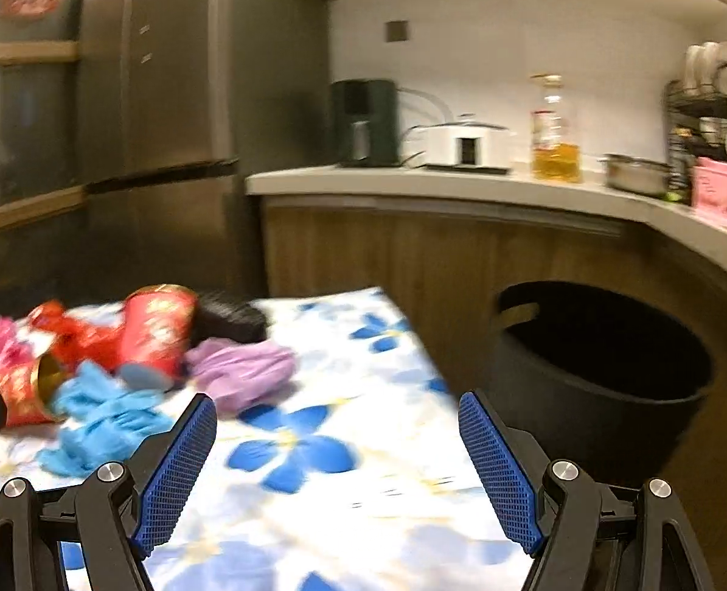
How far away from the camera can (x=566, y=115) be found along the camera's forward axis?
88.9 cm

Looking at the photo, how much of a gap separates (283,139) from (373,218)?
0.43 metres

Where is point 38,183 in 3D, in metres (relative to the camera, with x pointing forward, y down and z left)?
(0.895, -0.414, 1.155)

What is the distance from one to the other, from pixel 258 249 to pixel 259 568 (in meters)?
0.91

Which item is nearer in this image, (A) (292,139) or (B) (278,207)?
(B) (278,207)

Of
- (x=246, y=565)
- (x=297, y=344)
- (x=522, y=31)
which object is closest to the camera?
(x=246, y=565)

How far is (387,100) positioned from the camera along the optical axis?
108.1cm

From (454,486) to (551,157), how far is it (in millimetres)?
1024

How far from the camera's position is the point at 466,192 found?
750 mm

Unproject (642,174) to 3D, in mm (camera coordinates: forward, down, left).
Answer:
(831, -359, -840)

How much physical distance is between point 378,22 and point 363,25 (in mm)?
61

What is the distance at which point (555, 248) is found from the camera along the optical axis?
738mm

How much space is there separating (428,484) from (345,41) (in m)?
1.48

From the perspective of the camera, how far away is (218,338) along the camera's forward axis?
0.33m

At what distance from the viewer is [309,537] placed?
0.17 metres

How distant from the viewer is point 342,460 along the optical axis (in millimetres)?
236

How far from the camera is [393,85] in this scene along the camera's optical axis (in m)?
1.08

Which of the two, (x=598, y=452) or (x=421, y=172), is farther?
(x=421, y=172)

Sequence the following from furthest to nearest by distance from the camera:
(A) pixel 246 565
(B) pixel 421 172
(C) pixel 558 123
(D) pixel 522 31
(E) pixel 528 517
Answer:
(D) pixel 522 31
(C) pixel 558 123
(B) pixel 421 172
(A) pixel 246 565
(E) pixel 528 517

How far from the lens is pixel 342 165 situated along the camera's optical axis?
3.681 ft

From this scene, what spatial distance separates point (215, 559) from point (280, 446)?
10.1cm

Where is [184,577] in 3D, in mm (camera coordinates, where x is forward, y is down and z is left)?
(140, 154, 94)

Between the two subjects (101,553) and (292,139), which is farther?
(292,139)
